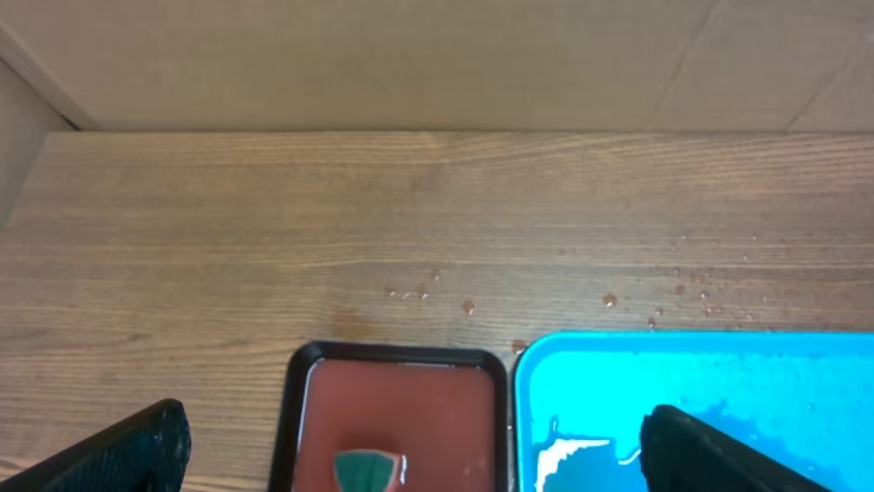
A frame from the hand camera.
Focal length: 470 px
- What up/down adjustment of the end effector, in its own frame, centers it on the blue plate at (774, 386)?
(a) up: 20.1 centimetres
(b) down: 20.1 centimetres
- (b)
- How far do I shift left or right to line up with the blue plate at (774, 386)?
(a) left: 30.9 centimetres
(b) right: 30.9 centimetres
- (b)
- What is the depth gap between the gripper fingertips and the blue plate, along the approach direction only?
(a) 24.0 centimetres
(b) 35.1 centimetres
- (a)
